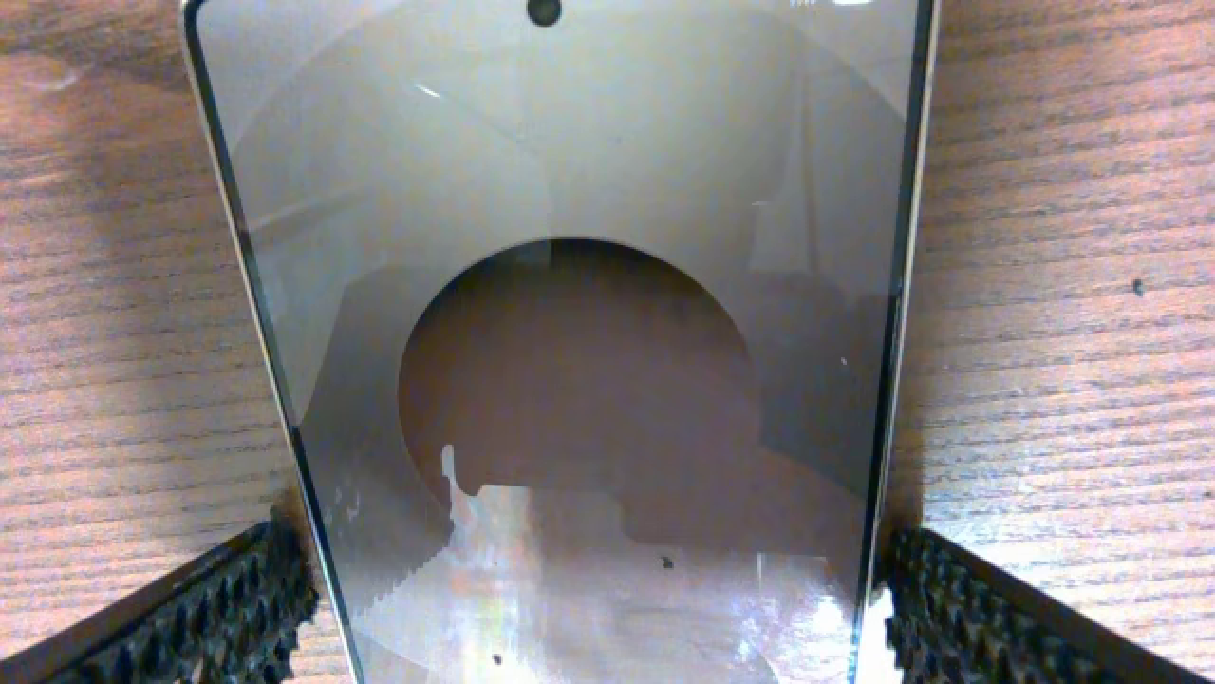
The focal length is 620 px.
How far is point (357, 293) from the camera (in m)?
0.073
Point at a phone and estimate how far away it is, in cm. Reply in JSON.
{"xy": [572, 192], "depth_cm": 6.8}
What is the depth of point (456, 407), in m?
0.080
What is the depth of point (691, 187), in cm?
6.8
